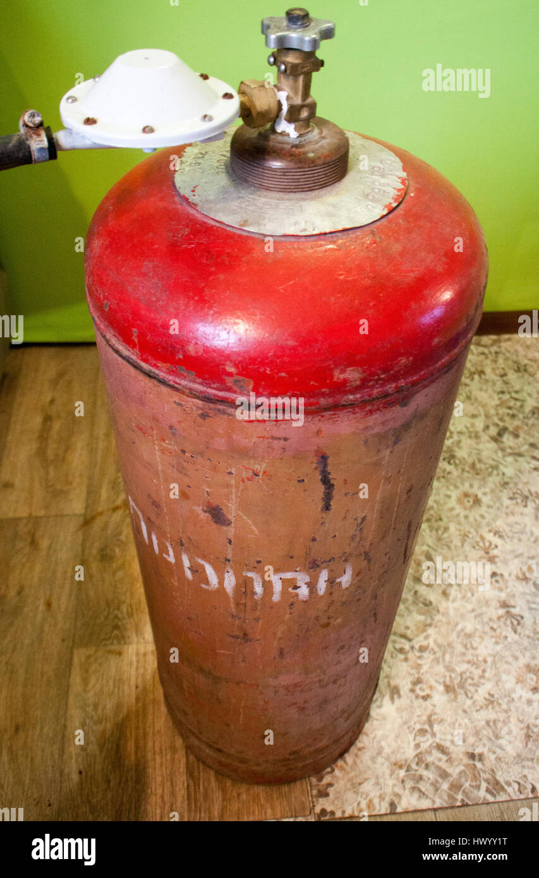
- the red gas cylinder at (281, 427) distance to camera (millimeters): 906
- the brass valve at (290, 69) depth from viewpoint (millimeters): 919
- depth to the spot at pixel (367, 482) (millimeters): 982
